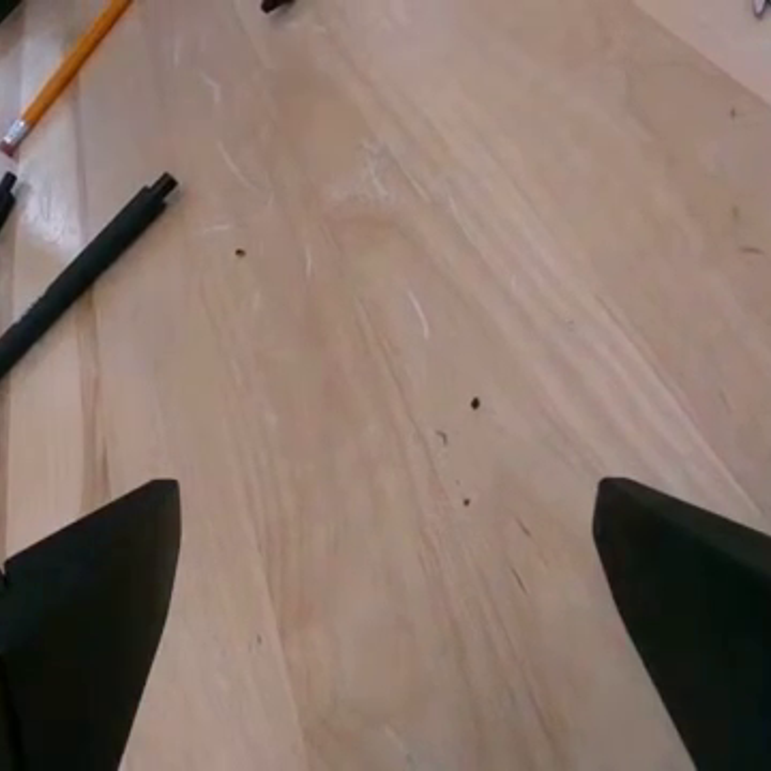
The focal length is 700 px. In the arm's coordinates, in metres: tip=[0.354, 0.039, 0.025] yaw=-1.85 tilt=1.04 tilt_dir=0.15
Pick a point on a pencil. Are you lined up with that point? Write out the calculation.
Pencil: pixel (56, 84)
Where the gripper would land if lowered straight down: (479, 562)
Gap right in the image ≈ -0.199 m
Gap up in the image ≈ 0.290 m
Image right, in the arm's axes = (cos(yaw), sin(yaw)) = (cos(-1.85), sin(-1.85)) = (-0.276, -0.961)
Image up, in the arm's axes = (-sin(yaw), cos(yaw)) = (0.961, -0.276)
Move = gap right × image right + gap up × image up = -0.199 × (-0.276, -0.961) + 0.290 × (0.961, -0.276) = (0.334, 0.111) m
Goal = tip + move = (0.354, 0.039) + (0.334, 0.111) = (0.688, 0.150) m
Length of the move = √(0.334² + 0.111²) = 0.352 m
Lined up (within 0.02 m)? 0.352 ≥ 0.02, so no
